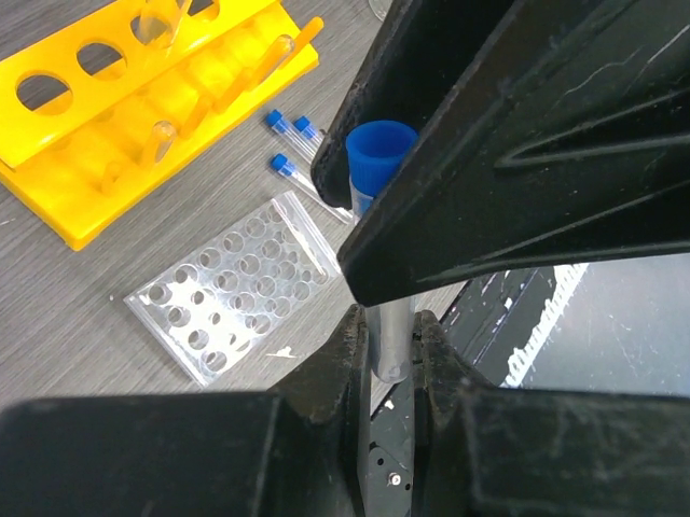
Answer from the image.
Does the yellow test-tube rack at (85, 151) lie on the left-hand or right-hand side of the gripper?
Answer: Left.
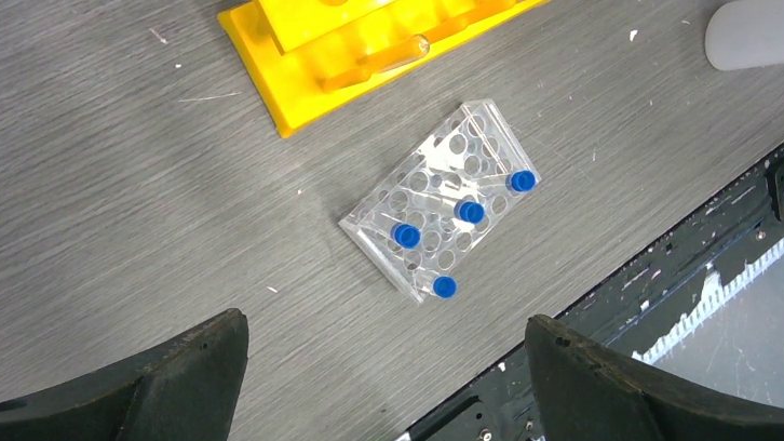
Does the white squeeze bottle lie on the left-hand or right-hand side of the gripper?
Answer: Right.
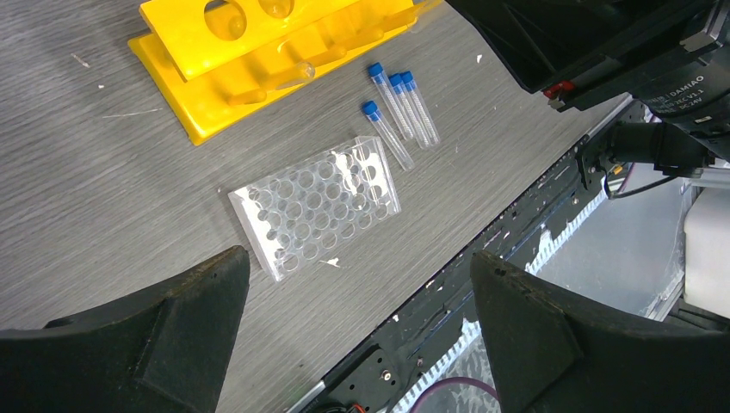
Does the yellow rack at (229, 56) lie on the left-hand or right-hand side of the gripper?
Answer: Left.
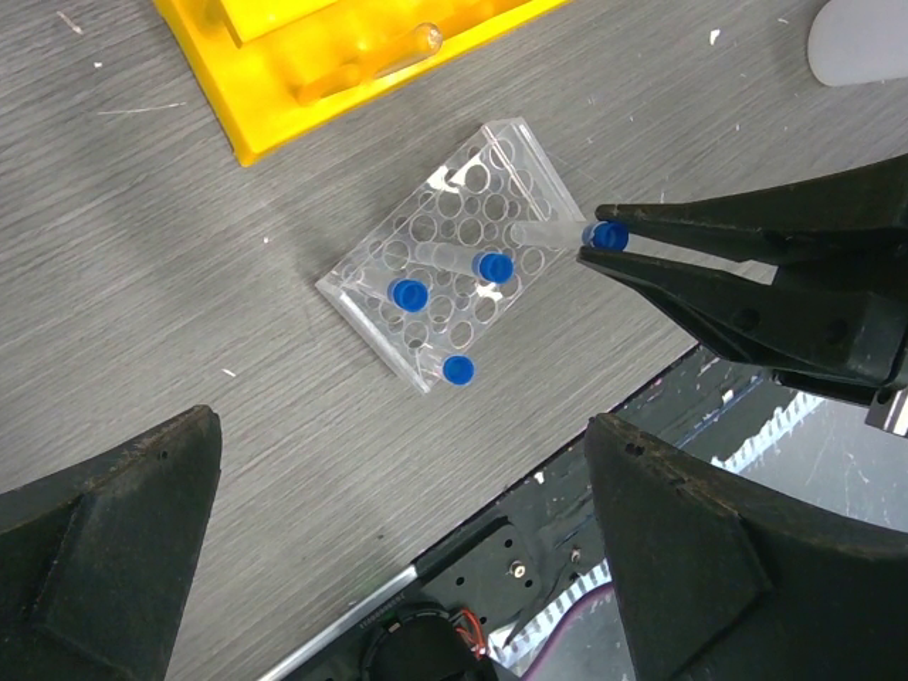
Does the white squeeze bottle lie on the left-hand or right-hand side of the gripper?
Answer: Right.
